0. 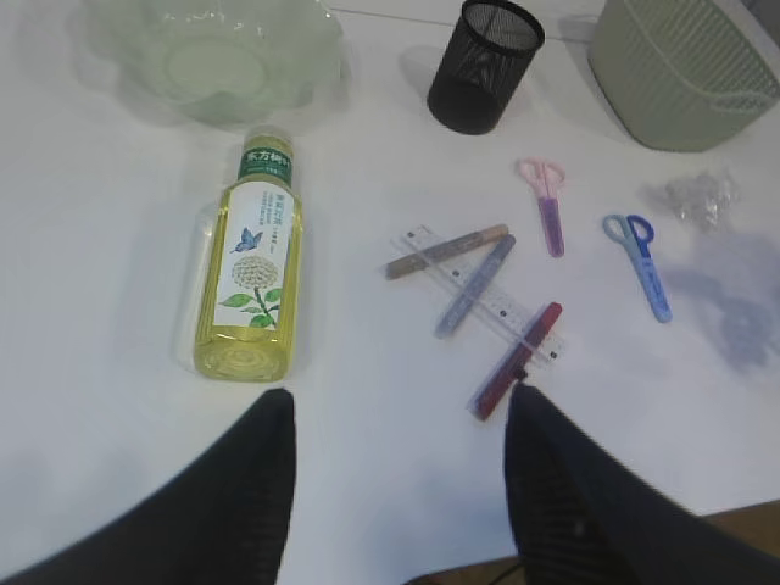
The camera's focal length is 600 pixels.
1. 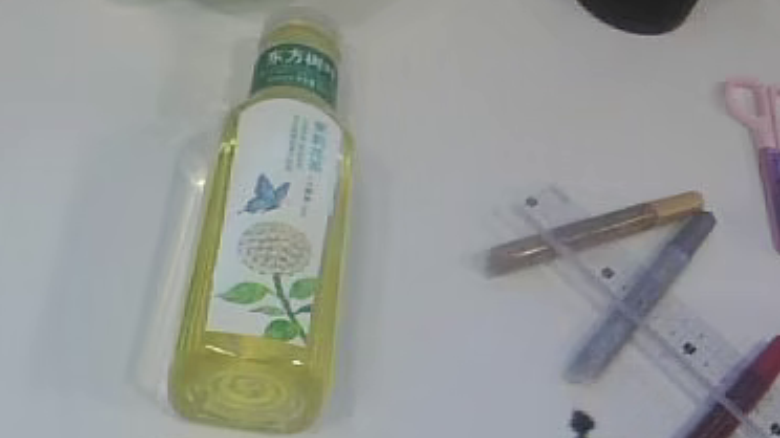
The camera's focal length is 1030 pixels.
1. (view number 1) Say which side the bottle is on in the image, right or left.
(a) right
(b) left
(b)
